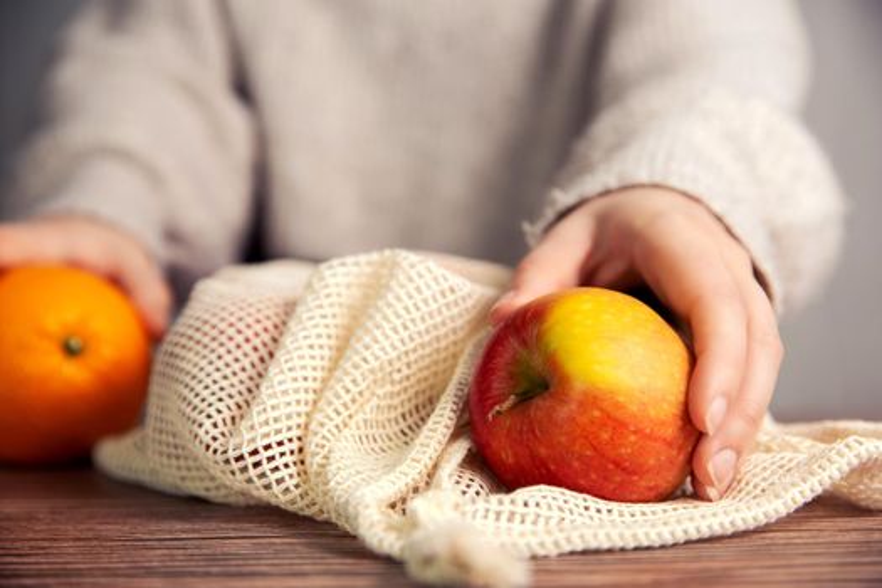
grip width for the red and yellow apple seen at (585, 397) (cm) = 8
the red and yellow apple seen at (585, 397) depth (from camera) (cm) = 51
